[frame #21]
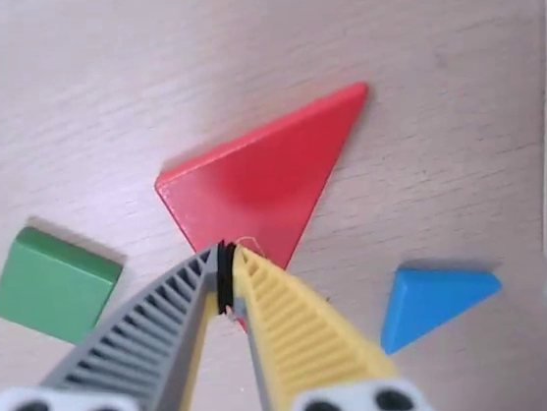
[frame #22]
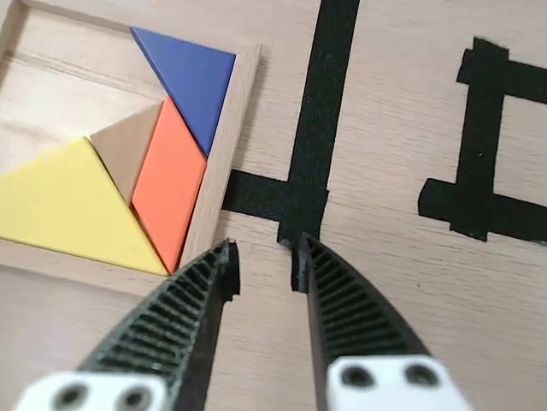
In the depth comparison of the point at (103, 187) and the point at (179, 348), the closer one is the point at (179, 348).
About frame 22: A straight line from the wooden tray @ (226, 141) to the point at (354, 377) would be 0.115 metres long.
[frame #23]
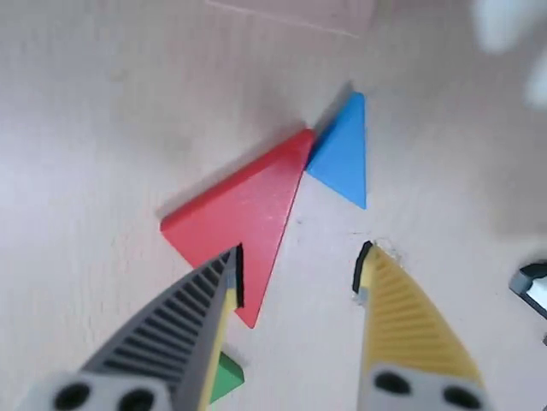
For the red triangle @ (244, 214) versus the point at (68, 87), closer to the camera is the point at (68, 87).
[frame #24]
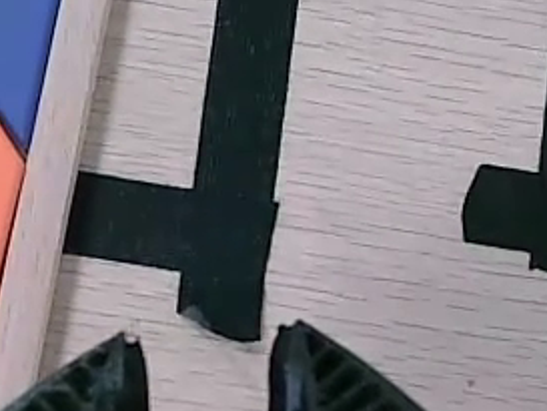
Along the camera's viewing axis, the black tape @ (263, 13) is 0.213 metres out.
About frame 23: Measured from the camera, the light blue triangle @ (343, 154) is 0.153 metres away.
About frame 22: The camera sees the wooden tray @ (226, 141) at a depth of 0.169 metres.
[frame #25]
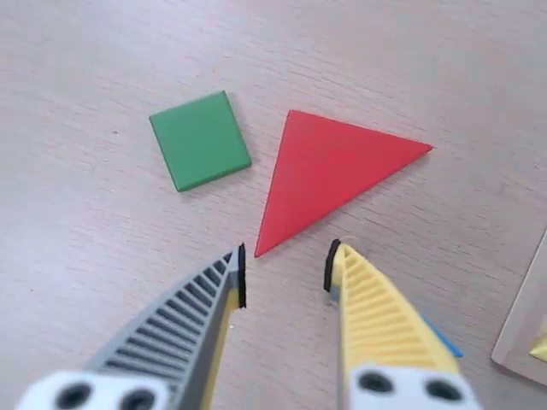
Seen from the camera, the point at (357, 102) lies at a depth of 0.184 metres.
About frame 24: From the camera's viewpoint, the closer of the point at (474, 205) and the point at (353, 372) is the point at (353, 372).
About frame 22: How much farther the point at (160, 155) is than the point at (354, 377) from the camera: 0.087 metres.
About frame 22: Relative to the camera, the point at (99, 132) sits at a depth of 0.164 metres.
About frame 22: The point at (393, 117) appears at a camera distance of 0.185 metres.
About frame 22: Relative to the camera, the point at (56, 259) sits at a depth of 0.158 metres.
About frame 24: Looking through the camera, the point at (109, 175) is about 0.203 metres away.
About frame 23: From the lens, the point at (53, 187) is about 0.146 metres away.
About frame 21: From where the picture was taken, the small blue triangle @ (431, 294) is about 0.156 metres away.
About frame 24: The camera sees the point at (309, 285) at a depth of 0.206 metres.
